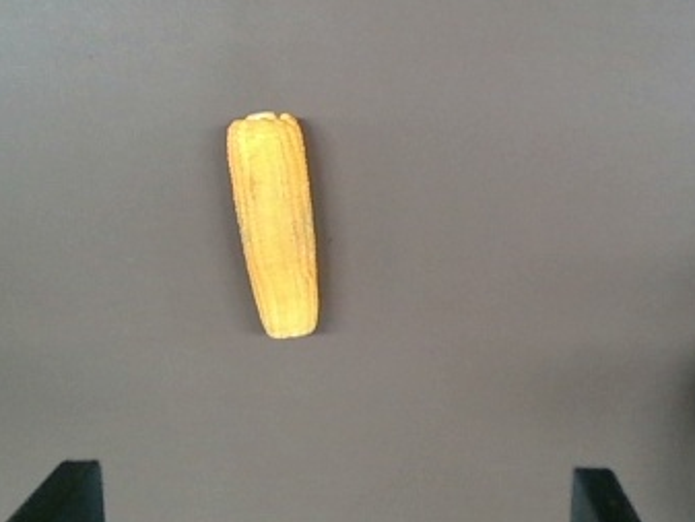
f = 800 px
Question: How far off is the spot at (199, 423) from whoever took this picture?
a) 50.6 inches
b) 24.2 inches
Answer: b)

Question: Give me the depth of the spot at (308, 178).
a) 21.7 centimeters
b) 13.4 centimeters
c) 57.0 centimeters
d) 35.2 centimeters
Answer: c)

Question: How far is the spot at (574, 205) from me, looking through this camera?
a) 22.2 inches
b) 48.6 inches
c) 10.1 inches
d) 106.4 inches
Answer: a)

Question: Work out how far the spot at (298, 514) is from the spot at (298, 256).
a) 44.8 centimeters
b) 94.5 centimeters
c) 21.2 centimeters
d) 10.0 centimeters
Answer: c)

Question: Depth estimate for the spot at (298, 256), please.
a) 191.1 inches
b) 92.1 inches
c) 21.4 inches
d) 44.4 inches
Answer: c)

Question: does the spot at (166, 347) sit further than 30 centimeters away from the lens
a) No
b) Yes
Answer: b)

